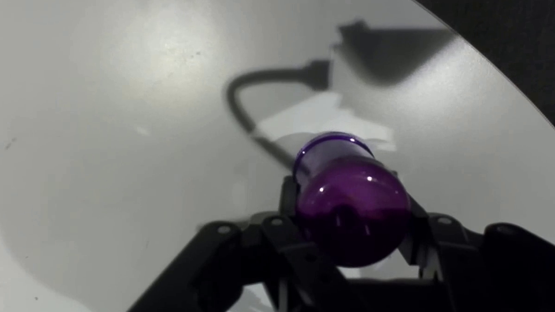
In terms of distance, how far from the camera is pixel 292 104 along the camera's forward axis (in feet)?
0.614

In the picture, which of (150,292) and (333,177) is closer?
(150,292)

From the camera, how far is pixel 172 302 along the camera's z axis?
0.086m

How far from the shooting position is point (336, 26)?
0.176 m

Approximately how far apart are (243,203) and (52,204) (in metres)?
0.118

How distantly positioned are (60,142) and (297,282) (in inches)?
6.92

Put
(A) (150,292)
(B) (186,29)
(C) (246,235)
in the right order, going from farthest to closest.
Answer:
(B) (186,29) > (C) (246,235) > (A) (150,292)

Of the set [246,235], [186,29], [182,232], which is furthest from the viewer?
[182,232]

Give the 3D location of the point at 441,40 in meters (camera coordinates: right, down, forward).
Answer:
(0.085, -0.060, 0.177)

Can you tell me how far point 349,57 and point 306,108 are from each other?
0.114ft

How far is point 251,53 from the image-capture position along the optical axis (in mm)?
180

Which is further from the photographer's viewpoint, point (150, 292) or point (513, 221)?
point (513, 221)

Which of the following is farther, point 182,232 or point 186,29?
point 182,232

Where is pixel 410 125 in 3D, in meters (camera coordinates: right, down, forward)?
(0.074, -0.017, 0.188)

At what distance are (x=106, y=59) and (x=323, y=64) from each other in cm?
11.7

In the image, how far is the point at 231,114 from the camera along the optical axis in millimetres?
190

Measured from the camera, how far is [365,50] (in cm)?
17.9

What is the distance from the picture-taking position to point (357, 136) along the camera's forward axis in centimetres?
18.8

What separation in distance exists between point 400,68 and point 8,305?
29.1 centimetres

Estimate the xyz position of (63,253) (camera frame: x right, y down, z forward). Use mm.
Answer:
(-137, 62, 218)

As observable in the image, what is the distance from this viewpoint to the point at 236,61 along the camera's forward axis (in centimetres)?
18.2

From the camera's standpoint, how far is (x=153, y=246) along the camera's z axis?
0.214 meters

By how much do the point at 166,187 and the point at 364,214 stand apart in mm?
122
